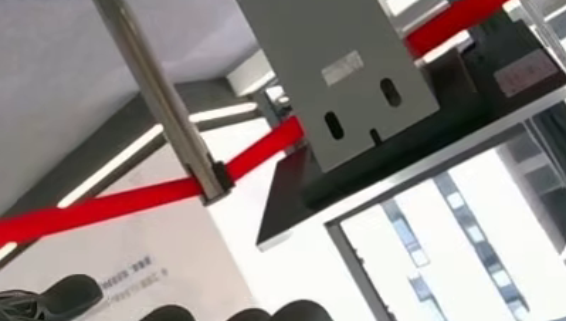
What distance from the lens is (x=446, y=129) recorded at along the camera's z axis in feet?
3.10

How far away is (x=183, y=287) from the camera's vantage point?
3.29 metres

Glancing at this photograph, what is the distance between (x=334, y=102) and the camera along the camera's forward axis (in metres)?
1.02

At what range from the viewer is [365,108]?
3.282ft

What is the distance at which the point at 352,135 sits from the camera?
1.01m
